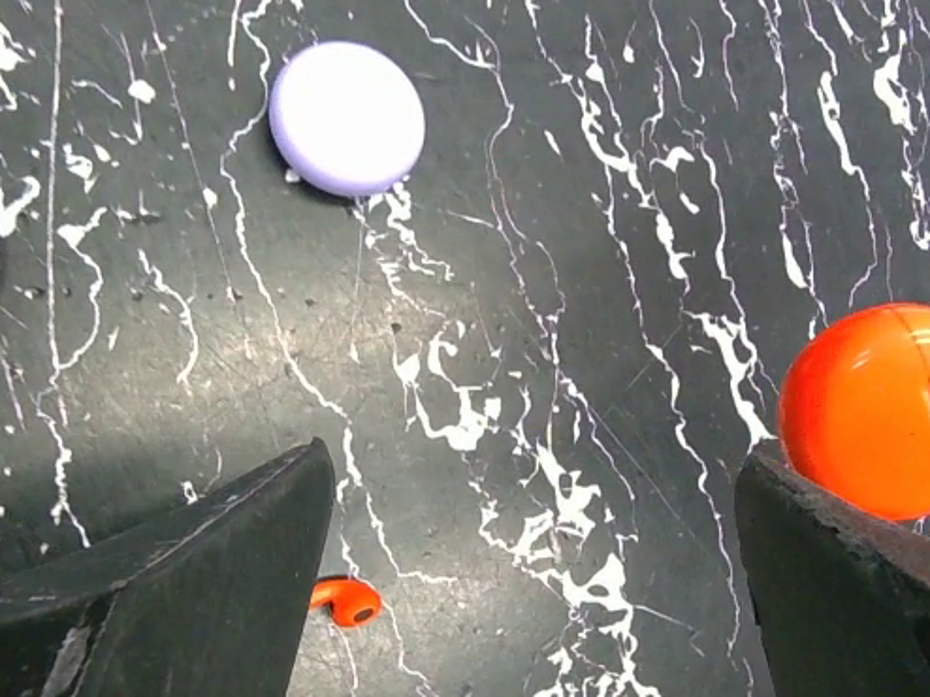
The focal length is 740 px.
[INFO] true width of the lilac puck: 4.8 centimeters.
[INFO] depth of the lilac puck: 23.2 centimeters.
